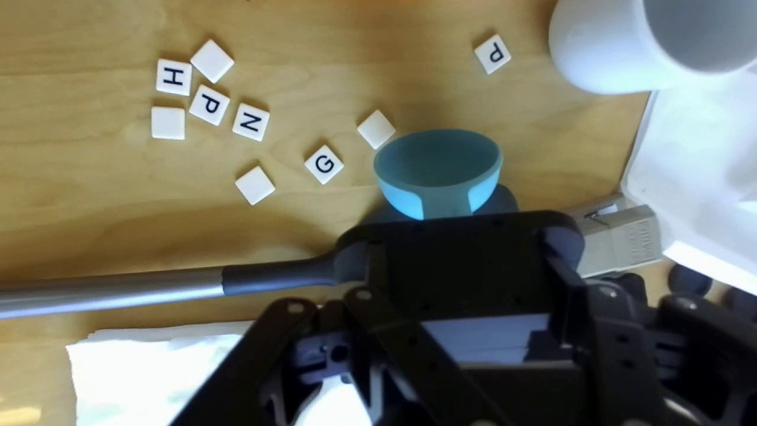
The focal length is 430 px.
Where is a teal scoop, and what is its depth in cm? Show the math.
Pixel: (437, 171)
Edges: (377, 179), (501, 168)
Apparent span = √((501 - 377)² + (179 - 168)²) = 124 px
Actual span ≈ 5.8 cm
Distance = focal length · actual span / apparent span = 430 · 5.8 / 124 = 20.1 cm
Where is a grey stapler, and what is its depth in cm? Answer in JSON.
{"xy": [620, 236], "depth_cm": 25.8}
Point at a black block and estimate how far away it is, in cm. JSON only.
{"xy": [467, 261], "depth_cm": 14.5}
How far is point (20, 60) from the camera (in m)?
0.250
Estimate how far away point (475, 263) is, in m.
0.144
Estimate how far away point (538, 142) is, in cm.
29.6
